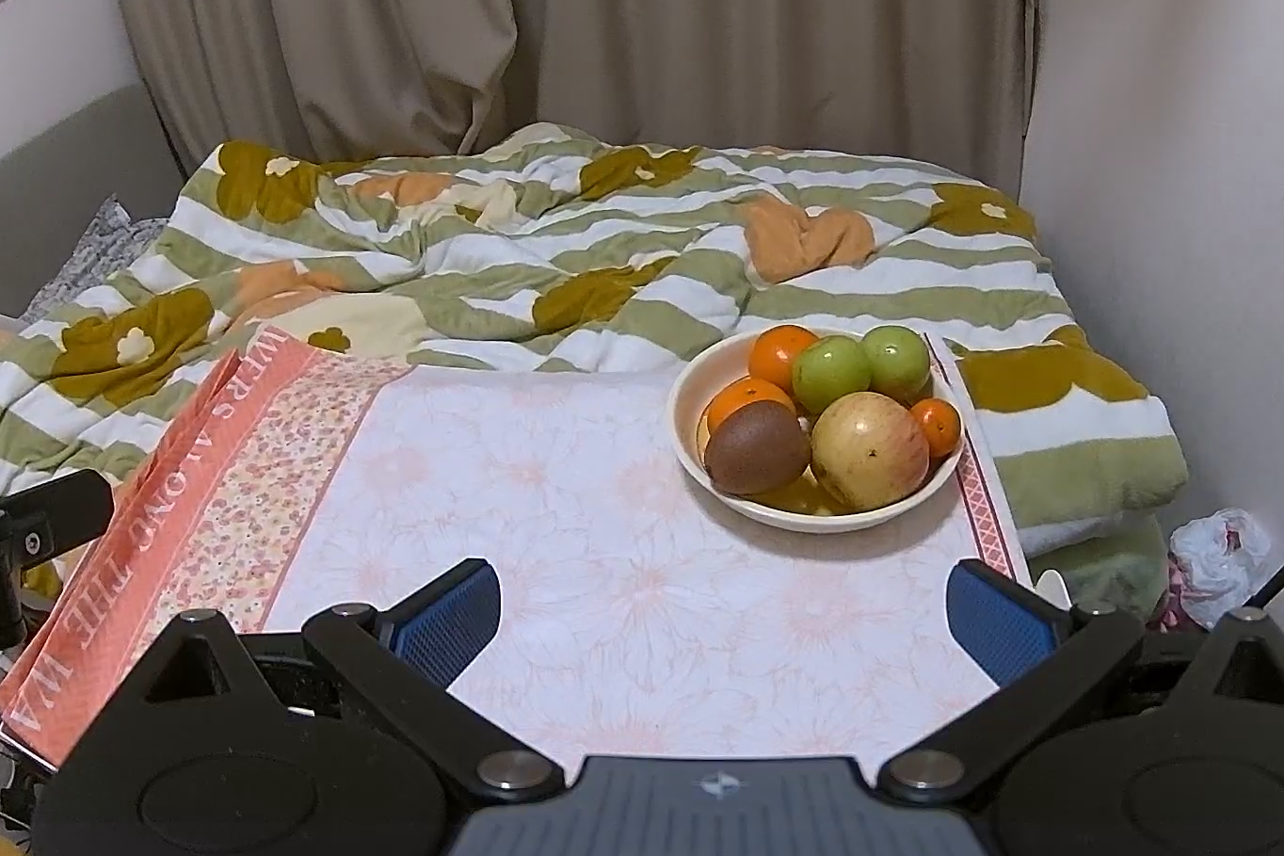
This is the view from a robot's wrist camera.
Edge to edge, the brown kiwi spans 6 centimeters.
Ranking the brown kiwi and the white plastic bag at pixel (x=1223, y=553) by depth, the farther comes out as the white plastic bag.
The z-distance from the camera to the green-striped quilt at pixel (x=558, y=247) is 111 centimeters.
